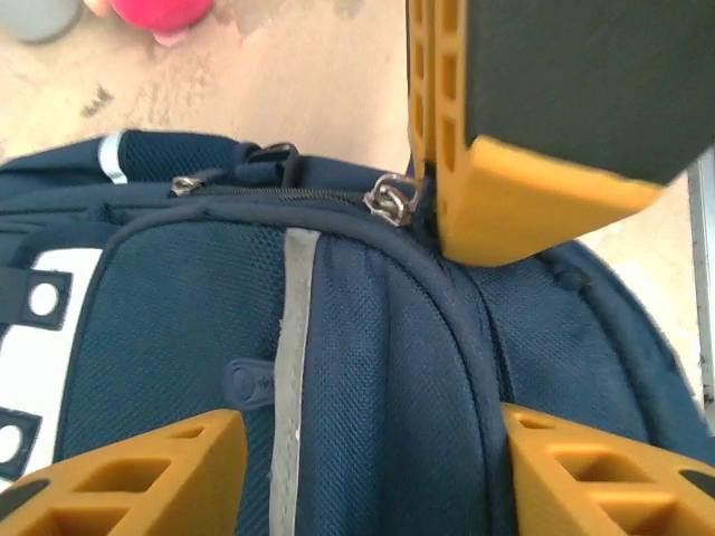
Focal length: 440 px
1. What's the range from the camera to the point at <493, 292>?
About 0.100 metres from the camera.
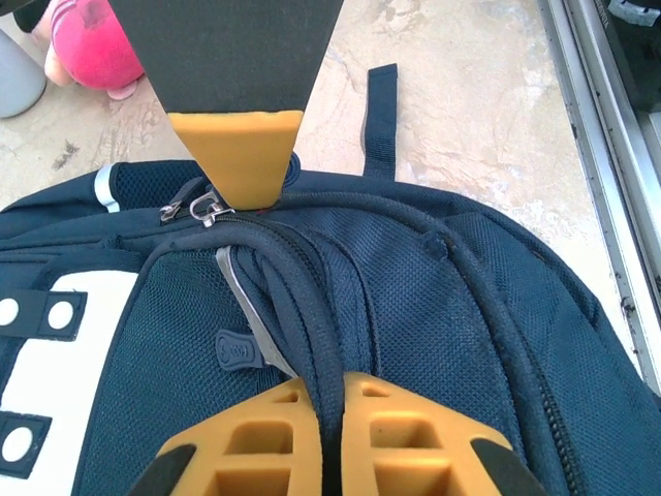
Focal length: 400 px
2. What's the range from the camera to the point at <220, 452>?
About 0.061 metres from the camera.
